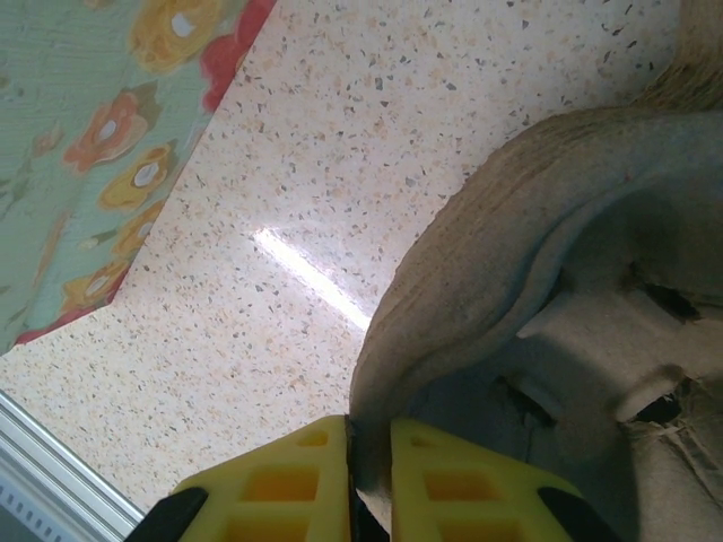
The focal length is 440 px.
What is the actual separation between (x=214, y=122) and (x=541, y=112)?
14.0 cm

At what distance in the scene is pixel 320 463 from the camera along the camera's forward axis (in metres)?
0.07

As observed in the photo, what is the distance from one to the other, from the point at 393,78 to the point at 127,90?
95 mm

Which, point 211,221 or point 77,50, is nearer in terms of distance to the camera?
point 77,50

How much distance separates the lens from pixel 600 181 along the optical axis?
70 mm

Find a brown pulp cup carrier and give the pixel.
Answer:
[565,282]

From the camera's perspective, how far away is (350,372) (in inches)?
8.83

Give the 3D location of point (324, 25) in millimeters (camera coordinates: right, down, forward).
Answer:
(-15, -98, 172)

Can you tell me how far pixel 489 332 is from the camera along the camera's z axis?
0.08 m

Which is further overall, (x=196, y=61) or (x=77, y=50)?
(x=196, y=61)

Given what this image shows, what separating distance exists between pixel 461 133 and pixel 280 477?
14.2cm

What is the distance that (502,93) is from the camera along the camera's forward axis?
0.16 metres

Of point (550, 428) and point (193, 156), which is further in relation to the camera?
point (193, 156)

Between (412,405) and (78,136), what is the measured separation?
0.442 ft

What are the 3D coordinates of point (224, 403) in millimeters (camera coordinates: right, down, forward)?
(-82, 76, 261)

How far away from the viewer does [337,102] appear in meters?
0.18

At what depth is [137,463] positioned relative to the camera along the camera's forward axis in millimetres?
309

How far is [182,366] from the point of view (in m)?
0.26
